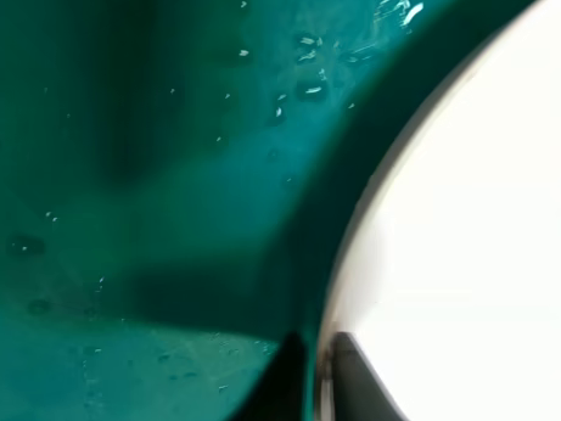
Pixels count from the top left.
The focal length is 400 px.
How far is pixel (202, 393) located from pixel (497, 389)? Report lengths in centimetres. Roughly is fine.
roughly 9 centimetres

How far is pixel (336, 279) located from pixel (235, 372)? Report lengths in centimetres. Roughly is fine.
roughly 4 centimetres

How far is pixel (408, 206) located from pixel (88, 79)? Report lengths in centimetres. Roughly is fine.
roughly 7 centimetres

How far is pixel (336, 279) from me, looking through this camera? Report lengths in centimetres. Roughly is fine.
roughly 10 centimetres

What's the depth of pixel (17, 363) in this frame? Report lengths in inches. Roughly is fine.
roughly 4 inches

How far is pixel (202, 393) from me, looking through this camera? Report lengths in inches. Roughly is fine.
roughly 4 inches

